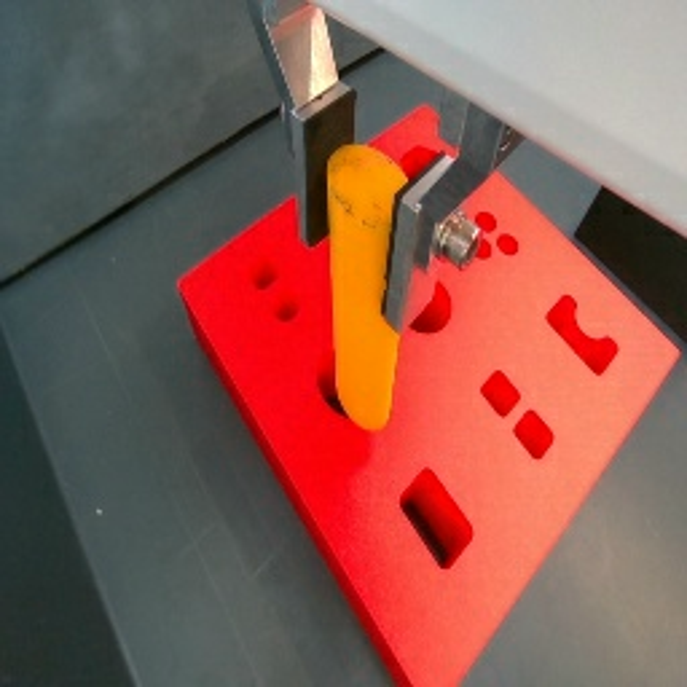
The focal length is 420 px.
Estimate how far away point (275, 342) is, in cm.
25.4
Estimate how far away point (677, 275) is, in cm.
31.0
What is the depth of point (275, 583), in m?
0.25
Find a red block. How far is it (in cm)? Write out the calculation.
Position in the image: (524, 377)
Edges: (288, 490), (622, 295)
Span in the image = √((622 - 288)² + (490 - 295)²) = 387 px
Real span ≈ 23.6 cm
Depth = focal length × real span / span in the image = 420 × 23.6 / 387 = 25.6 cm
